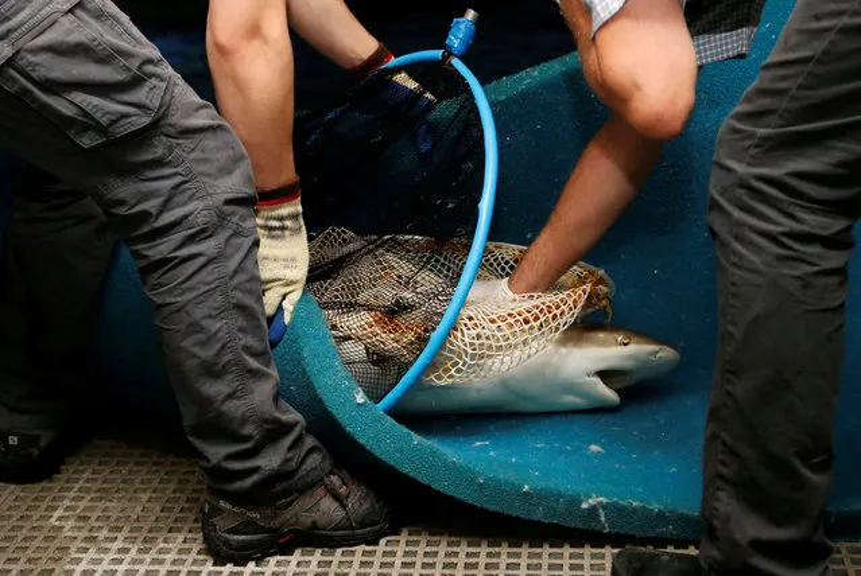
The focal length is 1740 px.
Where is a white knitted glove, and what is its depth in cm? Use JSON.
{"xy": [282, 249], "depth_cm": 267.5}
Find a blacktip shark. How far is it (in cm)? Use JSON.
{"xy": [554, 376], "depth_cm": 284.2}
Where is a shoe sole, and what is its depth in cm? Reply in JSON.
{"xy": [286, 541], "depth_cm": 267.4}
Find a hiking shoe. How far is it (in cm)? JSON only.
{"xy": [297, 520], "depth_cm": 264.8}
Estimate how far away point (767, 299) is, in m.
2.16
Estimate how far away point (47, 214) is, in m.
2.80
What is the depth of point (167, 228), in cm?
245.7
